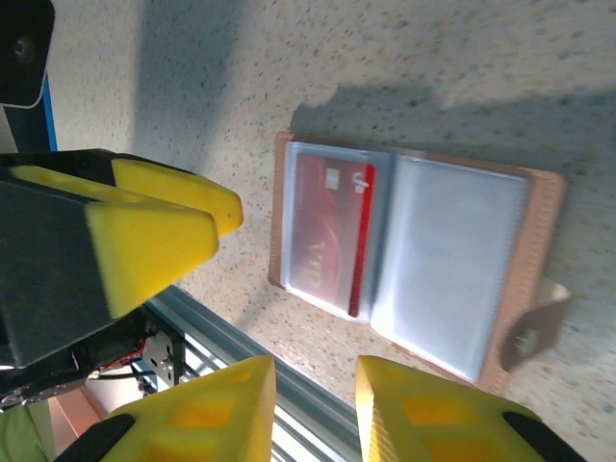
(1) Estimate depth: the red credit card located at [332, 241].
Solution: 0.211 m
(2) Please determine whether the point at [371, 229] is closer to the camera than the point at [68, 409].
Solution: yes
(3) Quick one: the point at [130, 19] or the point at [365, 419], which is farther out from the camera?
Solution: the point at [130, 19]
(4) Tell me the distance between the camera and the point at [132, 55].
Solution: 0.352 m
